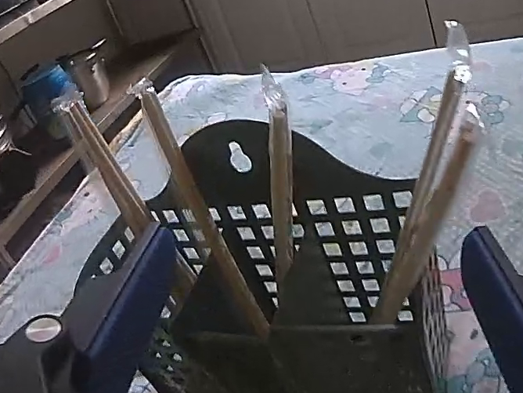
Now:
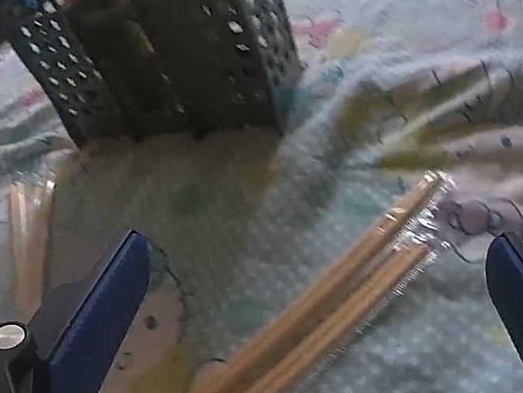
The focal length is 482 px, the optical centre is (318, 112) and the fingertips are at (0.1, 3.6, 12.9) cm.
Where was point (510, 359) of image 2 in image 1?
out of view
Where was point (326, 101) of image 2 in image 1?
out of view
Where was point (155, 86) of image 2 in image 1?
[283, 386]
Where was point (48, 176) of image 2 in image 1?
out of view
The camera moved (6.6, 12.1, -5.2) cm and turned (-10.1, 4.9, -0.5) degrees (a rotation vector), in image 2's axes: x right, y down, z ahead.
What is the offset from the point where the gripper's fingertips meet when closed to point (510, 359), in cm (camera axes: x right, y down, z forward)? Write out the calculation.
Match in image 1: out of view, so can't triangulate
Depth by eye: about 15.2 cm
Right of the camera: about 7.1 cm
Down from the camera: about 9.2 cm
Offset = (right, down, depth) - fingertips = (7.1, 9.2, 15.2) - (0.1, 3.6, 12.9) = (7.0, 5.6, 2.3) cm
Is that point where the fingertips would close? no
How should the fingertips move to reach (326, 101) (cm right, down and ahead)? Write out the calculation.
Match in image 1: out of view, so can't triangulate
Depth by eye: about 29.0 cm
Right of the camera = (x - centre x) * depth / focal length = (326 - 318) * 29.0 / 482 = 0.5 cm
Down from the camera = (y - centre y) * depth / focal length = (101 - 112) * 29.0 / 482 = -0.7 cm
Offset = (right, down, depth) - fingertips = (0.5, -0.7, 29.0) - (0.1, 3.6, 12.9) = (0.4, -4.3, 16.1) cm
Is that point where the fingertips would close? no
